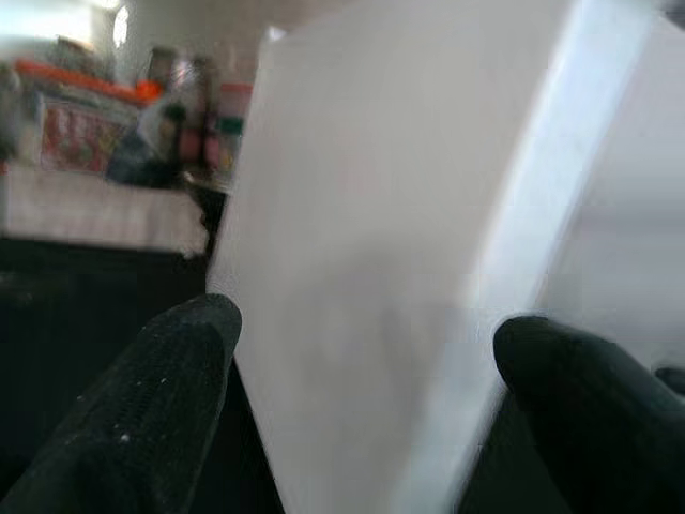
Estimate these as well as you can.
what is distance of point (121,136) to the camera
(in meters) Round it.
1.13
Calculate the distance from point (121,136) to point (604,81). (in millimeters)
1215
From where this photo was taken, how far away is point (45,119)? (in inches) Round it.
41
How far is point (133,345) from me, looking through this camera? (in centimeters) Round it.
8
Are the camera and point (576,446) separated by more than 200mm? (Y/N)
N
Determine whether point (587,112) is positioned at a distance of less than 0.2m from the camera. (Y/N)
Y
